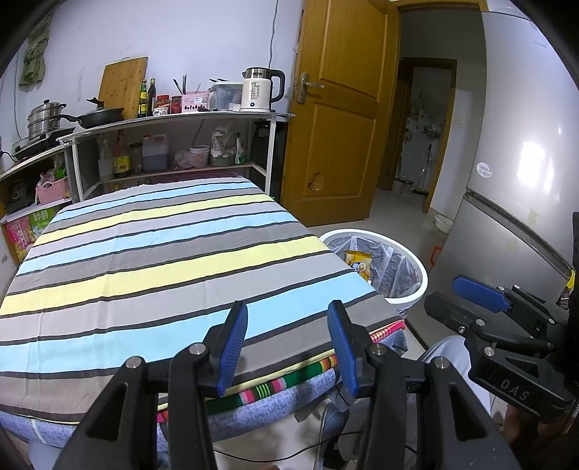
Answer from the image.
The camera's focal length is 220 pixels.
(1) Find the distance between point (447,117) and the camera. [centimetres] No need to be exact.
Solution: It's about 161 cm away.
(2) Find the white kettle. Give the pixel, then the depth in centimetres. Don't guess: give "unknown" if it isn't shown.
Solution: (258,90), 83 cm
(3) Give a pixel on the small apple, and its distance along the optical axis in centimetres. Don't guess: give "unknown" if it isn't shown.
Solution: unknown
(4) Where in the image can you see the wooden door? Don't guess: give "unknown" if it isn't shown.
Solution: (336,115)
